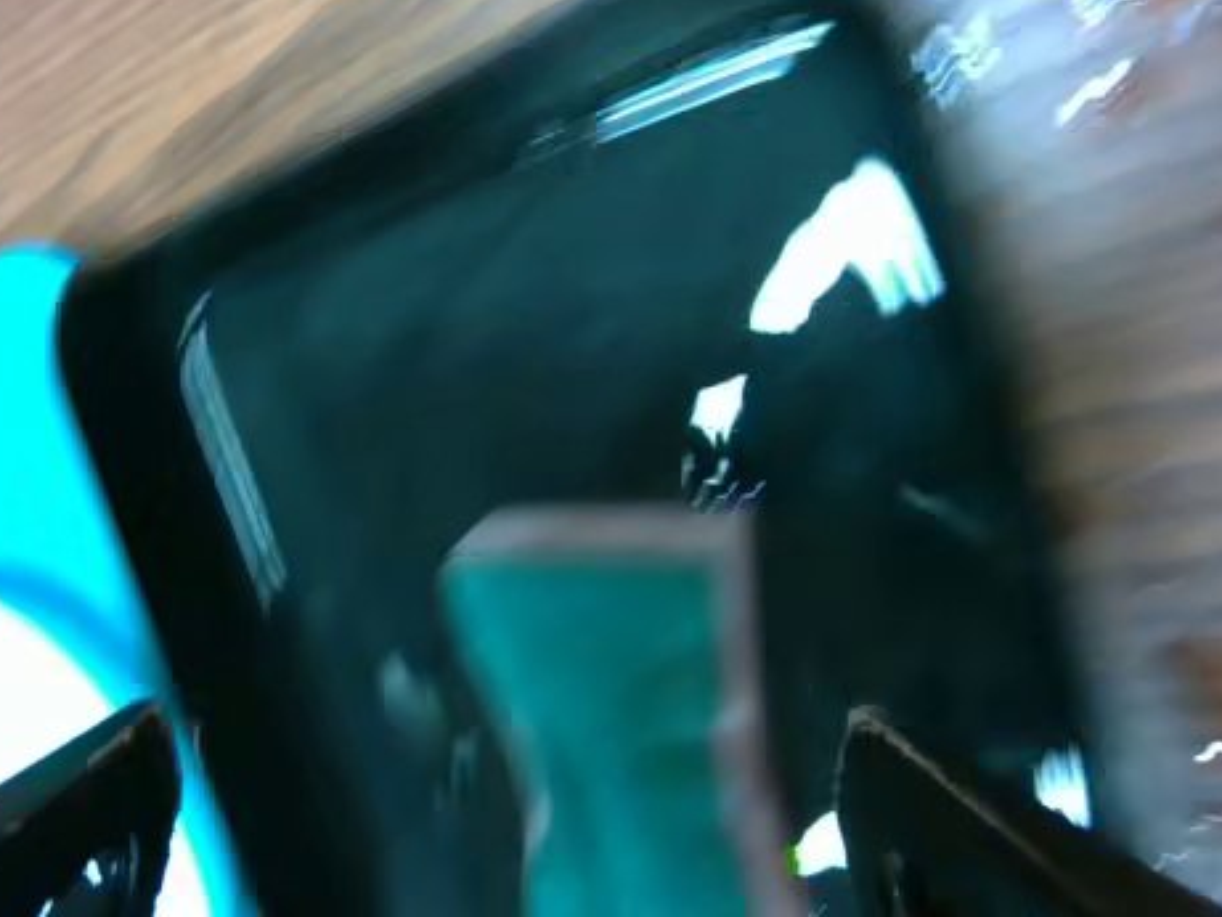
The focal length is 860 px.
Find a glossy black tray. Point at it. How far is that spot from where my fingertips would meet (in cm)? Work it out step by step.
Where the fingertips would meet: at (502, 752), depth ≈ 9.5 cm
Glossy black tray: at (603, 290), depth ≈ 17.3 cm
Ahead = object depth − fingertip depth = 17.3 − 9.5 = 7.8 cm
Right of the fingertips ≈ 2.0 cm
Down from the fingertips ≈ -6.4 cm
Total distance = √(ahead² + right² + down²) = √(7.8² + 2.0² + (-6.4)²) = 10.3 cm
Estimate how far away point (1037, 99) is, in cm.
13.6
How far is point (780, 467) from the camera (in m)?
0.165
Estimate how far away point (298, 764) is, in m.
0.226
